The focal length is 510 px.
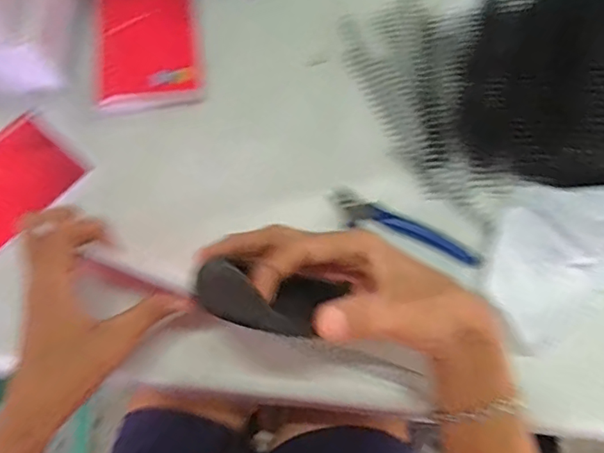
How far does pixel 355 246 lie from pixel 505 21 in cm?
28.2

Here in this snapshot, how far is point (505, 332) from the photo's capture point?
383 mm

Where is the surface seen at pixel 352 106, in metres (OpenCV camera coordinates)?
(0.044, -0.105, 0.448)

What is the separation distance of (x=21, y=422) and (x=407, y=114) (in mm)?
366

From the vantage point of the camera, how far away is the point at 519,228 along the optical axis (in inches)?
16.17

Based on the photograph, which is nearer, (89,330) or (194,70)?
(89,330)

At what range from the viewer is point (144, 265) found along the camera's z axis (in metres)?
0.391

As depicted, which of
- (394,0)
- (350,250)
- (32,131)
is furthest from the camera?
(394,0)

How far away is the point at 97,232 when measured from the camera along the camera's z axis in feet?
1.063

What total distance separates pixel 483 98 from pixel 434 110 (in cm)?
4.2

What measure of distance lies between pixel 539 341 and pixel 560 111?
0.190 metres

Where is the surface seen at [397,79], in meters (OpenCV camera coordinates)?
(0.084, -0.130, 0.452)

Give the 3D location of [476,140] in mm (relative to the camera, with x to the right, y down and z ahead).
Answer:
(147, -73, 432)

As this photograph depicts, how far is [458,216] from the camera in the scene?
421 millimetres

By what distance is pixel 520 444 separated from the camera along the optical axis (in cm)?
32.4

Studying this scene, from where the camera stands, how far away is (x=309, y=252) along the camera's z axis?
0.938 feet

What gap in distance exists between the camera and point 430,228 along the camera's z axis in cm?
42.1

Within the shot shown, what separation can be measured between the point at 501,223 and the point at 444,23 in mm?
187

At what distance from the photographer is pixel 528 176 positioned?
1.369ft

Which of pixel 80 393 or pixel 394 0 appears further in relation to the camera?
pixel 394 0

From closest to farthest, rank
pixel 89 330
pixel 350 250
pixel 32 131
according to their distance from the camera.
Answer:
pixel 350 250
pixel 89 330
pixel 32 131

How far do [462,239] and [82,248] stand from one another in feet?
0.928

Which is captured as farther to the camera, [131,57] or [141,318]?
[131,57]
